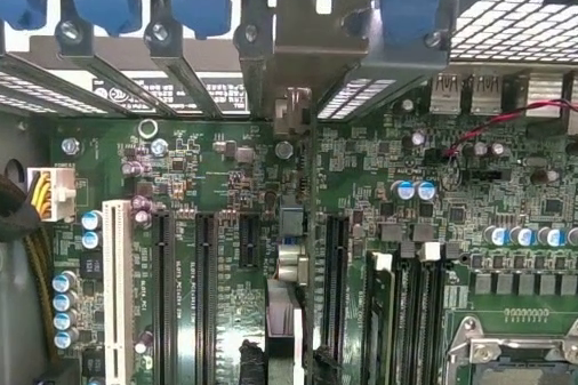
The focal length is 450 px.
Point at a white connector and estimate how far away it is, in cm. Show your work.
Position in the image: (117, 211)
Edge pixels: (104, 293), (133, 292)
Span in the image = sqrt((133 - 104)**2 + (293 - 292)**2) = 29 px
True span ~ 1.3 cm
Distance from the camera = focal length * true span / span in the image = 450 * 1.3 / 29 = 20.2 cm
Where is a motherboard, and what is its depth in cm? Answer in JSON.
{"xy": [233, 255], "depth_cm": 21.5}
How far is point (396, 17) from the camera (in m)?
0.09
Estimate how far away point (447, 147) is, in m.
0.21
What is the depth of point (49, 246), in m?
0.21
